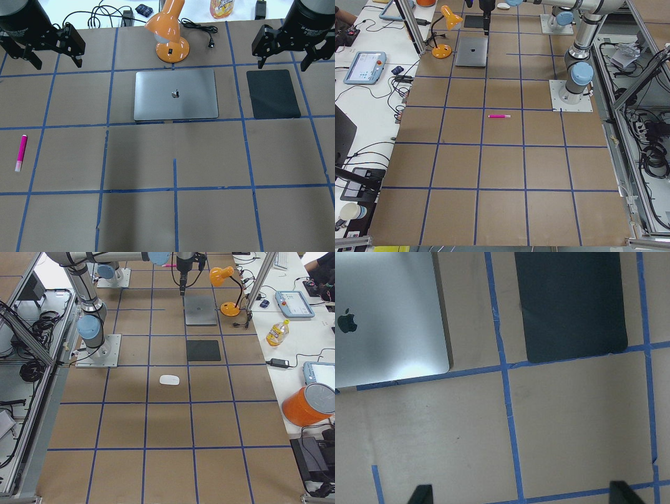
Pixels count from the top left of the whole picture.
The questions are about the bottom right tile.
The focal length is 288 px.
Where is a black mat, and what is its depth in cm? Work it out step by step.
Position in the image: (570, 294)
Edge pixels: (520, 299), (622, 290)
Apparent span = sqrt((622 - 520)^2 + (299 - 290)^2) = 102 px
Actual span ≈ 16.4 cm
Depth = focal length * actual span / apparent span = 288 * 16.4 / 102 = 46.3 cm
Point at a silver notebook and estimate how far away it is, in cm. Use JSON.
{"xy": [371, 316], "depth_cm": 46.3}
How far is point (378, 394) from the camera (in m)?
0.484
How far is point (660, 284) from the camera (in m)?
0.461
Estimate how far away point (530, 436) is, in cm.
49.5
